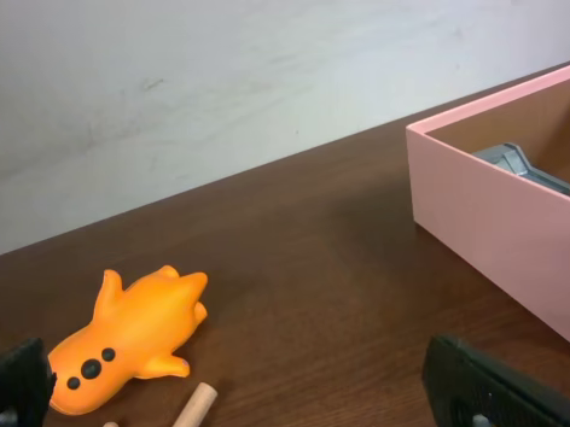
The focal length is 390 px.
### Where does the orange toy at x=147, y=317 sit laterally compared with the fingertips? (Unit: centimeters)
Looks like 7.3 centimeters left.

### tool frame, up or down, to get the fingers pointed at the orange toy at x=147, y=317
Shift down.

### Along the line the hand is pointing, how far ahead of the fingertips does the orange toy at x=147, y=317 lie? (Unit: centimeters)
Around 17.2 centimeters to go.

